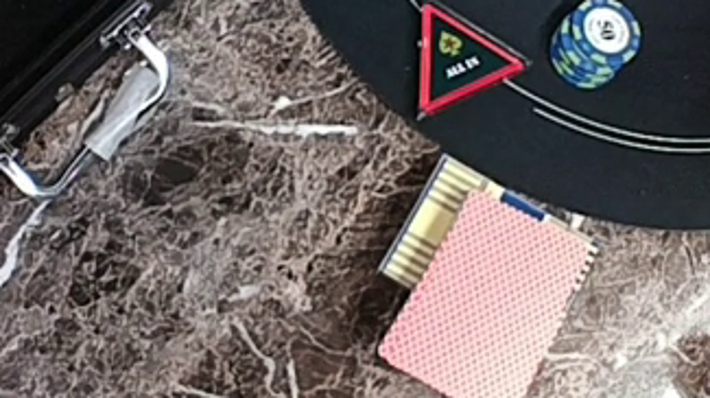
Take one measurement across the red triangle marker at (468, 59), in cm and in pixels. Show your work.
Real size: about 5.5 cm
Endpoints: (420, 59), (521, 59)
Apparent size = 521 - 420 = 101 px
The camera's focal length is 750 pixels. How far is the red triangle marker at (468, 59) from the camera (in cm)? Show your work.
Depth = focal length * real size / apparent size = 750 * 5.5 / 101 = 40.8 cm
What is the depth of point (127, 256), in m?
0.366
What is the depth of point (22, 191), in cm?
37.6
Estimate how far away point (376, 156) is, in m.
0.383
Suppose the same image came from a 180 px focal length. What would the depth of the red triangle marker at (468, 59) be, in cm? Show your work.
Depth = focal length * real size / apparent size = 180 * 5.5 / 101 = 9.8 cm
